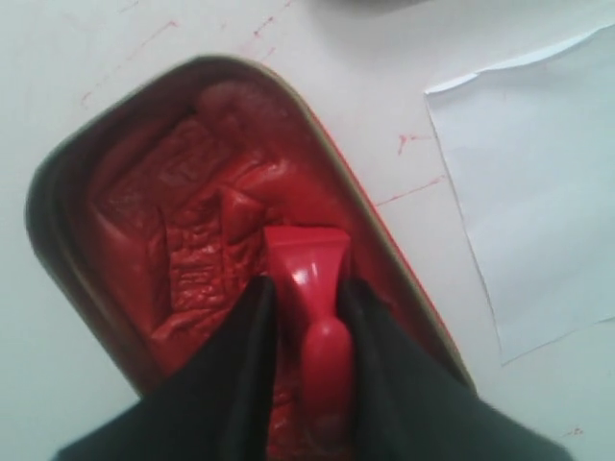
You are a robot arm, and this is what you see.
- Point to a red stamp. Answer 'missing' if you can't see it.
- (308,256)
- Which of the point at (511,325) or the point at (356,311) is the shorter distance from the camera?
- The point at (356,311).
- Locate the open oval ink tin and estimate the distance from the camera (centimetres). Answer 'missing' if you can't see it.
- (67,241), 15.7 centimeters
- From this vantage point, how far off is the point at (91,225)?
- Approx. 15.3 centimeters.
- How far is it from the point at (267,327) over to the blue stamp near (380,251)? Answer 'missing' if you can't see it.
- missing
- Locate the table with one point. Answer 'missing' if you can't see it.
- (412,191)
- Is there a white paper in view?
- Yes.
